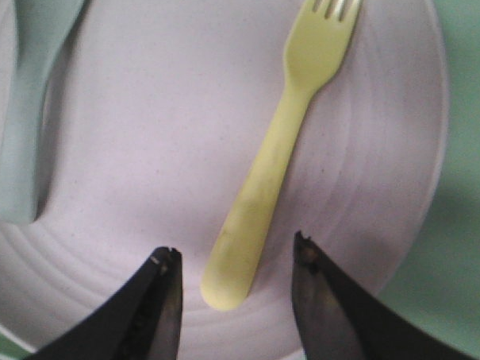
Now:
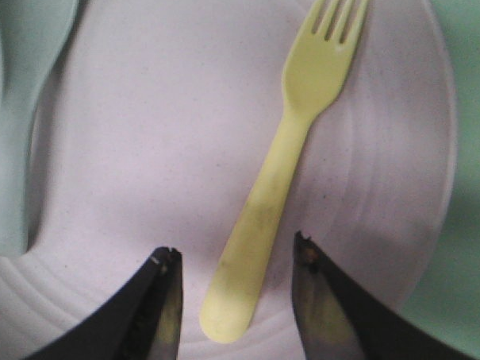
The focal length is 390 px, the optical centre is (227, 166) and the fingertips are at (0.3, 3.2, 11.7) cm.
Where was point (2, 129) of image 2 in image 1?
[16, 98]
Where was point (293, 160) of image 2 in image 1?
[292, 133]
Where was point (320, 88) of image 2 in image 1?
[320, 63]
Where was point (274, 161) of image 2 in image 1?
[274, 134]
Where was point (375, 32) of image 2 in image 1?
[373, 11]
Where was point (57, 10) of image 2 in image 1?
out of view
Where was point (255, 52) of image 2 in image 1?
[259, 29]
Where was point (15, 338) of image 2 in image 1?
[21, 302]
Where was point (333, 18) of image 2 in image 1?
out of view
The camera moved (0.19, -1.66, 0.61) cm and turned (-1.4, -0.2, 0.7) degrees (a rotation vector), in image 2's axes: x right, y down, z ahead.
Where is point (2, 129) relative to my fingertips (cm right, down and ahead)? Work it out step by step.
In image 1: (16, 98)
Lens distortion: small
With the camera's turn undone = (16, 98) rotated by (1.4, 0.2, -0.7) degrees = (16, 91)
Shift in y = 91 - 129 = -38 px
Pixels from centre = 91 - 166 = -75 px
Depth = (focal length * move down - pixels from centre * move ahead) / shift = (390 * (-1.66) - (-75) * 0.61) / (-38) = (-647.4 - (-45.75)) / (-38) = -601.65 / (-38) = 15.8 cm
Right of the camera = (x - centre x) * depth / focal length = (2 - 227) * 15.8 / 390 = -9.1 cm
Down from the camera = (y - centre y) * depth / focal length = (129 - 166) * 15.8 / 390 = -1.5 cm
Offset = (right, down, depth) - fingertips = (-9.1, -1.5, 15.8) - (0.3, 3.2, 11.7) = (-9.4, -4.7, 4.1) cm
Between the fingers? no
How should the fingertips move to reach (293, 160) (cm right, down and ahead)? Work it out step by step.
In image 1: (292, 133)
Lens distortion: small
With the camera's turn undone = (292, 133) rotated by (1.4, 0.2, -0.7) degrees = (293, 123)
Shift in y = 123 - 160 = -37 px
Pixels from centre = 123 - 166 = -43 px
Depth = (focal length * move down - pixels from centre * move ahead) / shift = (390 * (-1.66) - (-43) * 0.61) / (-37) = (-647.4 - (-26.23)) / (-37) = -621.17 / (-37) = 16.8 cm
Right of the camera = (x - centre x) * depth / focal length = (293 - 227) * 16.8 / 390 = 2.8 cm
Down from the camera = (y - centre y) * depth / focal length = (160 - 166) * 16.8 / 390 = -0.3 cm
Offset = (right, down, depth) - fingertips = (2.8, -0.3, 16.8) - (0.3, 3.2, 11.7) = (2.5, -3.5, 5.1) cm
Between the fingers? no
